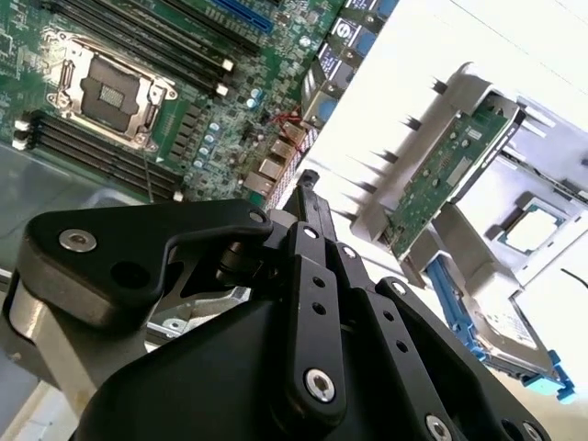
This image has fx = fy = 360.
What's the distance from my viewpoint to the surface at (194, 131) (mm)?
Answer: 338 mm
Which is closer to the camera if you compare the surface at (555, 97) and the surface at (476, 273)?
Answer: The surface at (476, 273)
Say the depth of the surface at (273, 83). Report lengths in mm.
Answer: 316 mm
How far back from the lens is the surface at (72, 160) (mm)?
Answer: 352 mm
